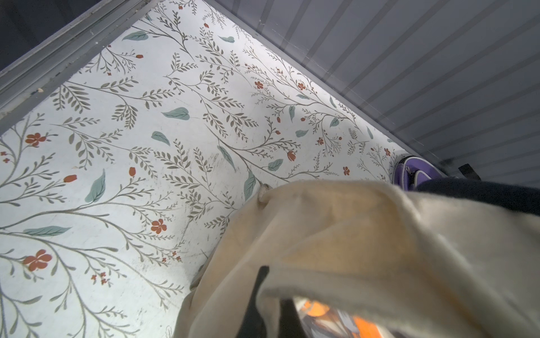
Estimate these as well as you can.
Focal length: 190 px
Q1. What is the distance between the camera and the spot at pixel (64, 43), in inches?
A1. 10 in

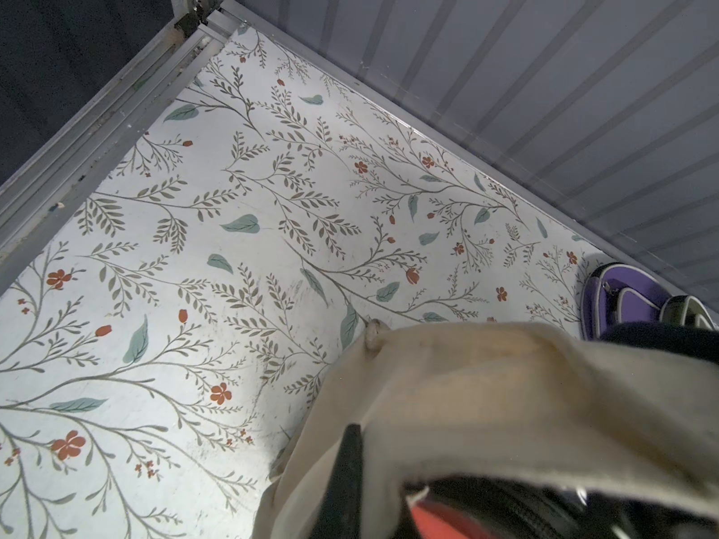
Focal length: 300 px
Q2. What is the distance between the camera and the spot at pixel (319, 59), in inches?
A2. 15 in

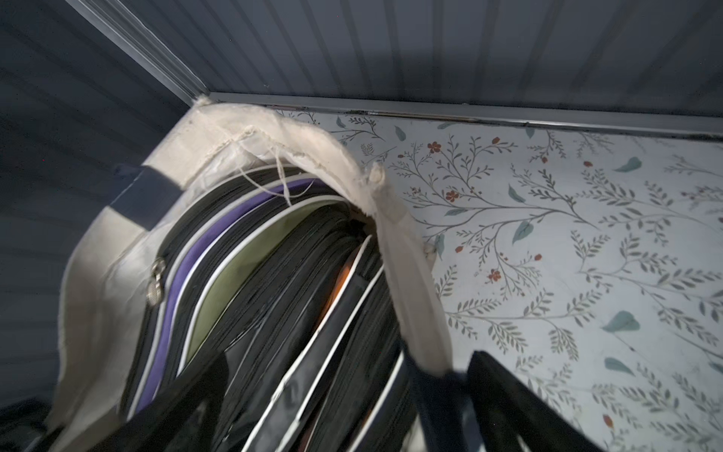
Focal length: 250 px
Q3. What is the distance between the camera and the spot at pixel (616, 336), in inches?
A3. 10 in

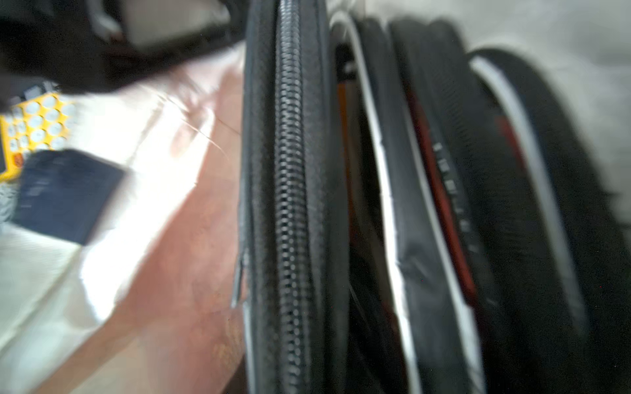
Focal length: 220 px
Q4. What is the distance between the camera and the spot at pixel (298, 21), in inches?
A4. 3 in

